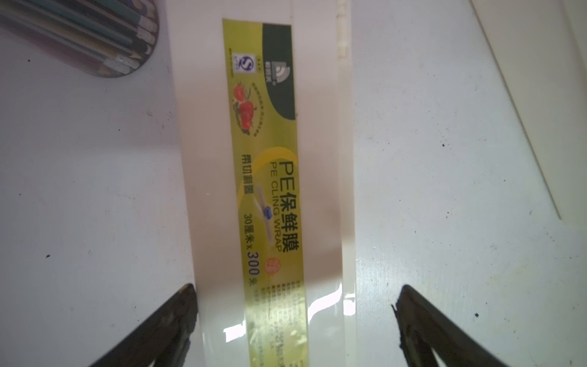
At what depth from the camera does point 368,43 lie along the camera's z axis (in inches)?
7.23

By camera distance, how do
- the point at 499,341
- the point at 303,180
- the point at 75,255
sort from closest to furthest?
the point at 303,180 → the point at 75,255 → the point at 499,341

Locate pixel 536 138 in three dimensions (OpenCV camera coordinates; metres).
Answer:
(0.242, -0.040, 0.204)

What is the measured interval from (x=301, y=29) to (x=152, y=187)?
0.173 meters

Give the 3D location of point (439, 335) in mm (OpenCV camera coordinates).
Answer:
(47, 47, 66)

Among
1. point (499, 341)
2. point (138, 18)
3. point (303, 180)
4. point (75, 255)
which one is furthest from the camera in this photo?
point (499, 341)

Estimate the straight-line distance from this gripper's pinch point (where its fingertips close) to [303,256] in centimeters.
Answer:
1.7

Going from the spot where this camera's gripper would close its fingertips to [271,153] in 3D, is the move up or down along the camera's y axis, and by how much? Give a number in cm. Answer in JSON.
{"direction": "up", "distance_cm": 6.2}

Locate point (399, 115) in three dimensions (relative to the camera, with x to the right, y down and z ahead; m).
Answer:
(0.099, -0.057, 0.192)

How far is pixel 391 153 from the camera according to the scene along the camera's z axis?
19.5 cm

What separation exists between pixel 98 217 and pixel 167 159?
3.07 inches

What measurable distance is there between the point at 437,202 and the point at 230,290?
8.10 inches

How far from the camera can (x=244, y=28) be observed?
0.268 ft

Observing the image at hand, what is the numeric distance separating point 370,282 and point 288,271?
0.146 metres

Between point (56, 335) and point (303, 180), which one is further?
point (56, 335)

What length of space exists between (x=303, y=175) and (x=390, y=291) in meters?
0.184

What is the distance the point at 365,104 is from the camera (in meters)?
0.189

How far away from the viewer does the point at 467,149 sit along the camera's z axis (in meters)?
0.200

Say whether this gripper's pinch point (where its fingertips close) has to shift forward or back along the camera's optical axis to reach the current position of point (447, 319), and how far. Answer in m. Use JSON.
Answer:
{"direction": "back", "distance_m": 0.025}

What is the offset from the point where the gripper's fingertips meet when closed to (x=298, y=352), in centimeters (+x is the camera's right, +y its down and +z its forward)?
(0.2, 3.3, 1.2)

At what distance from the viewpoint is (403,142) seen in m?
0.195

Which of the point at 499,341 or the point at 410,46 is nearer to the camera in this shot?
the point at 410,46

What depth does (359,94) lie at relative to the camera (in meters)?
0.188

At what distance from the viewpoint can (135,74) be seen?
6.79 inches

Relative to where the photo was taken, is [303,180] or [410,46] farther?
[410,46]

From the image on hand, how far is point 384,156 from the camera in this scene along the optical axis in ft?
0.639

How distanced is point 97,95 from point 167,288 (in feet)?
0.557
